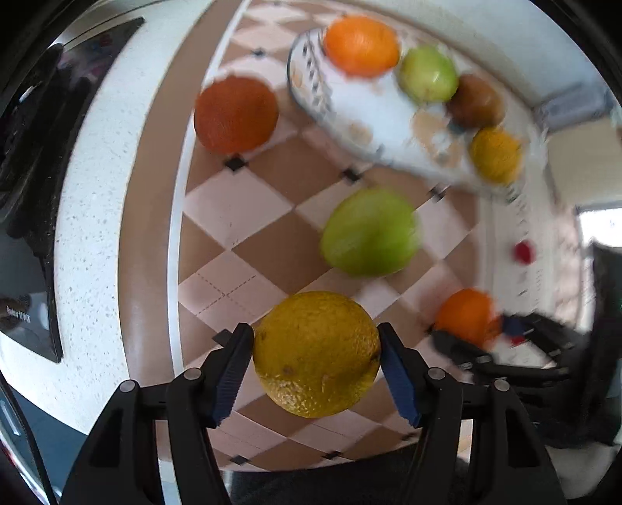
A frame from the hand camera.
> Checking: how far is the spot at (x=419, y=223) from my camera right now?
approximately 18.0cm
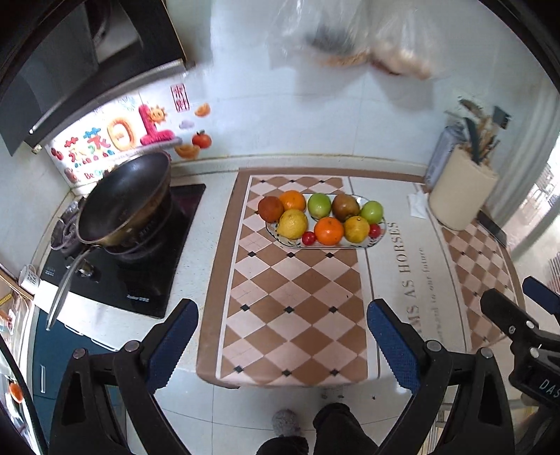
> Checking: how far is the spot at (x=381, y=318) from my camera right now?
approximately 9.2cm
